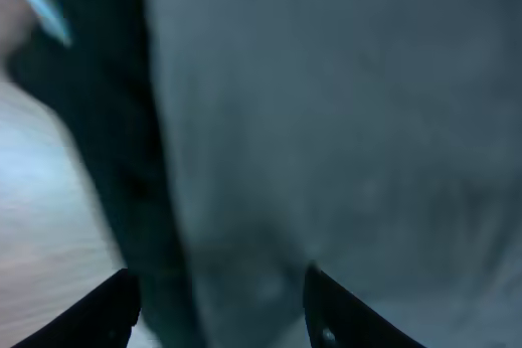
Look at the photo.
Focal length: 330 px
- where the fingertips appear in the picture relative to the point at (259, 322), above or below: above
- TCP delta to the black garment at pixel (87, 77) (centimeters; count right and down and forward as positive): [-5.8, -4.7, 7.1]
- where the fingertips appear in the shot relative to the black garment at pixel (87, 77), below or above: below
